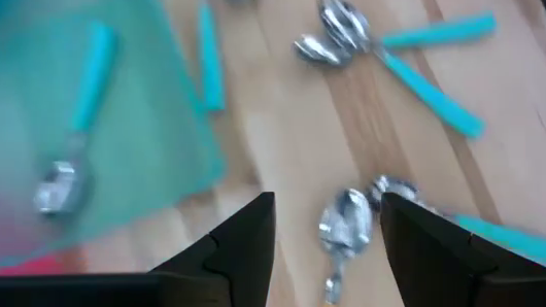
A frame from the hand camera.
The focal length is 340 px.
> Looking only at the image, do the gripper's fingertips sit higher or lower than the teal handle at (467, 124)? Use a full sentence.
In the image, the gripper's fingertips appear lower than the teal handle at (467, 124).
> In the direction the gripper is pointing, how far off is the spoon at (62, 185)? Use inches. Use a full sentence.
Projected onto the approach axis, the distance from the fingertips to the spoon at (62, 185) comes to 7.0in.
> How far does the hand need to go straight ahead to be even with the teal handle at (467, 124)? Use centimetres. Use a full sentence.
The approach-axis offset between the TCP and the teal handle at (467, 124) is 19.5cm.
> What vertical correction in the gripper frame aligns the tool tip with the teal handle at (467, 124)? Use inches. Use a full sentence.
The up/down offset of the teal handle at (467, 124) from the tool axis, in the gripper's own frame, is 1.0in down.
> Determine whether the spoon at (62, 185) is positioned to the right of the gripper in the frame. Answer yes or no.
No
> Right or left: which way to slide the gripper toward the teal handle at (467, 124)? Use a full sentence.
For alignment with the teal handle at (467, 124), the direction of travel is right.
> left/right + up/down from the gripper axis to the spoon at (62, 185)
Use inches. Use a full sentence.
The in-plane displacement from the gripper axis to the spoon at (62, 185) amounts to 9.0in left and 3.1in down.
